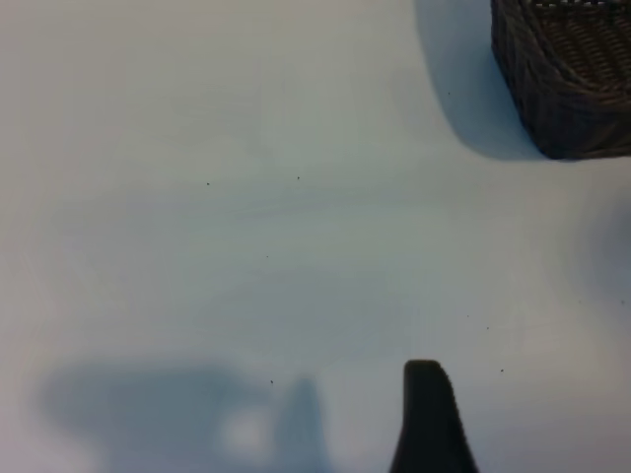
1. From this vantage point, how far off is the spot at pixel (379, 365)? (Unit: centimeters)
Around 27.9 cm.
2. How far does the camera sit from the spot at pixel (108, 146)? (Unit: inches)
It's 13.9 in away.
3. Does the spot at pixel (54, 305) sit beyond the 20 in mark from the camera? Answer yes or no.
No
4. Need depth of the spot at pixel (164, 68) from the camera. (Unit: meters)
Maybe 0.390 m.
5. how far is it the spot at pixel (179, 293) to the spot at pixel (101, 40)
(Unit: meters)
It comes to 0.232 m.
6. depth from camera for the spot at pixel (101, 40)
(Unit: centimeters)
The depth is 40.5 cm.
